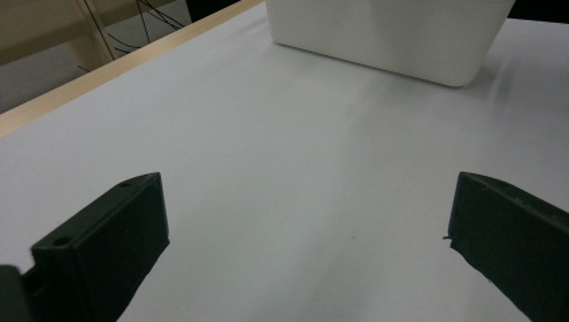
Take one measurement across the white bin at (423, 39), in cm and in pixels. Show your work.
Real size: about 24.7 cm
Opposite edges: (281, 42), (490, 42)
Size in pixels = 490 - 281 = 209 px
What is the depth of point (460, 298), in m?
0.172
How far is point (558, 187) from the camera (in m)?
0.225
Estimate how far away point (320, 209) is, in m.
0.222
